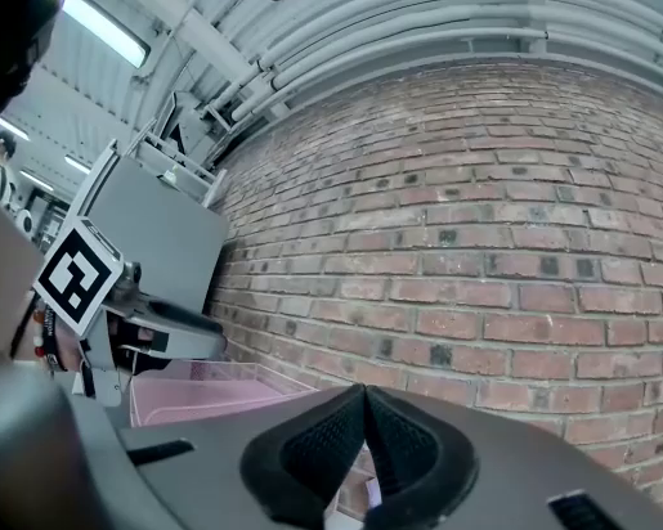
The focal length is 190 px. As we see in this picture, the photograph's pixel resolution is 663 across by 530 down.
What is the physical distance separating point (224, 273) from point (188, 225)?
0.25m

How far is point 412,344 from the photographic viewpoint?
0.31 meters

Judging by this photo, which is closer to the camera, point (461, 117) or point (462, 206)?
point (462, 206)

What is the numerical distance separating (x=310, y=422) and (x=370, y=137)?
2.590ft

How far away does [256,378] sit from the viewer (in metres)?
0.50

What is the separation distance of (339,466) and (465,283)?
344 mm

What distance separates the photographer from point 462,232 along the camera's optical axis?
1.110 ft

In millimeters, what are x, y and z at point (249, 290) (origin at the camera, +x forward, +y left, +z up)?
(663, 288, -83)

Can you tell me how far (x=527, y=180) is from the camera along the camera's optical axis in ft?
0.95

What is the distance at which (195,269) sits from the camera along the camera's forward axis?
0.68 meters

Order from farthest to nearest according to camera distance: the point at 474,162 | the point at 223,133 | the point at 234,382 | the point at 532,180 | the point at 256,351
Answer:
the point at 223,133
the point at 256,351
the point at 234,382
the point at 474,162
the point at 532,180

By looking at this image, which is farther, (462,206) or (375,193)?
(375,193)

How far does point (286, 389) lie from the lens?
0.43 m

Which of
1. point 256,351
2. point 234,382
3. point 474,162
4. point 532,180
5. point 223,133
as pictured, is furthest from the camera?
point 223,133

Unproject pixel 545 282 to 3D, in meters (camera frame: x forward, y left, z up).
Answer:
(0.216, -0.365, -0.019)

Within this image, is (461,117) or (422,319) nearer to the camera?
(422,319)

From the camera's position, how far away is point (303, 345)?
1.475 feet

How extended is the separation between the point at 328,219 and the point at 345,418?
53.2cm

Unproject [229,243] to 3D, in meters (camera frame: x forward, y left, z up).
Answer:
(0.902, 0.484, 0.106)

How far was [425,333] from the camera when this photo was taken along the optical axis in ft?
1.01

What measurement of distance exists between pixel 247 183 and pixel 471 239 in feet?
3.83

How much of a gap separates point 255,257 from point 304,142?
626 mm

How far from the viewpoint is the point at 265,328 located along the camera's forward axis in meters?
0.55
